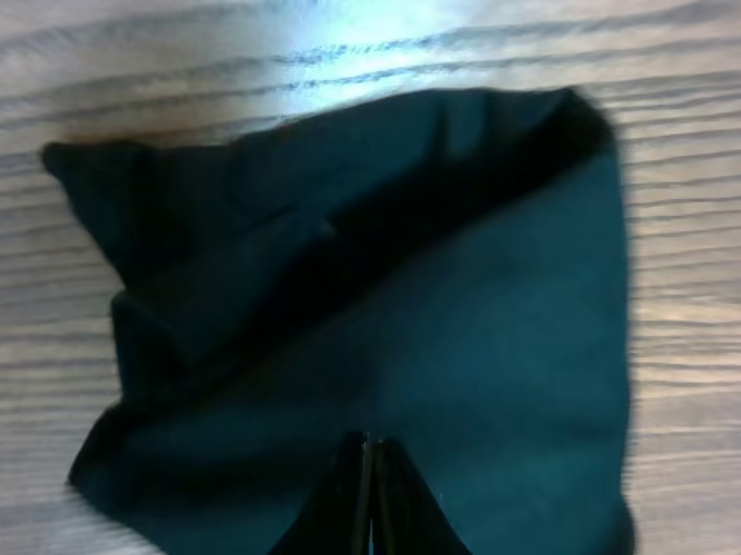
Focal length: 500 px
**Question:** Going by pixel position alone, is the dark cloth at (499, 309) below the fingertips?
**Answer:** no

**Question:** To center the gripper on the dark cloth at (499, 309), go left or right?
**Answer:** right

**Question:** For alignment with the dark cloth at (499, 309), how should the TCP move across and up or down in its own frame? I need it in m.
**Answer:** right by 0.050 m, down by 0.026 m

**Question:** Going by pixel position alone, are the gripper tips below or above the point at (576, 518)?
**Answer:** above

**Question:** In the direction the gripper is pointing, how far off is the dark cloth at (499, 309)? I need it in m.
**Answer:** about 0.103 m

